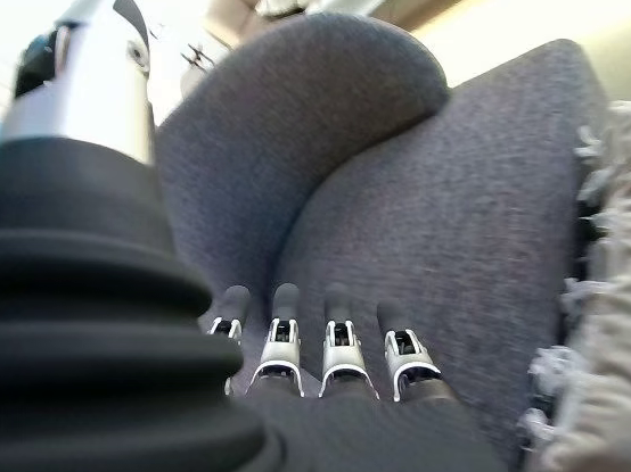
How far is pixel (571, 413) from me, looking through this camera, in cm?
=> Around 32.5 cm.
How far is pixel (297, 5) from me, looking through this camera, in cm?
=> Around 182.8 cm.
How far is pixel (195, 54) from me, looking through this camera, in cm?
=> Around 163.5 cm.
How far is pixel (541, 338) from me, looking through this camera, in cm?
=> Around 36.6 cm.
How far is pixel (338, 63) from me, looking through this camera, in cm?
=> Around 60.9 cm.
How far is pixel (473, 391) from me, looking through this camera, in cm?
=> Around 35.7 cm.
